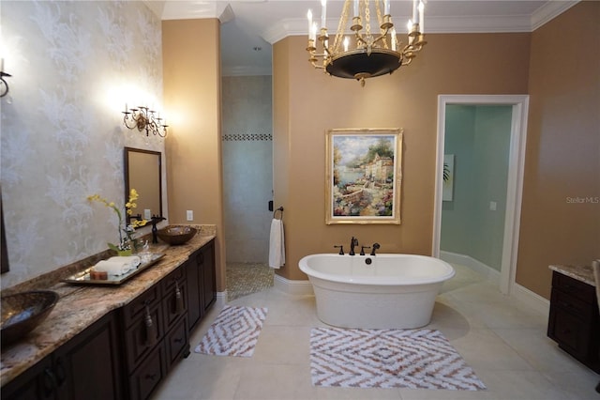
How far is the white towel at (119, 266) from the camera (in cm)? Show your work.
Edges: (93, 266), (139, 264)
True size ≈ 31.5 cm
Size in pixels = sqrt((139 - 93)^2 + (266 - 264)^2) = 46 px
Focal length ≈ 270 px
Distance = focal length * true size / size in pixels = 270 * 31.5 / 46 = 184.9 cm
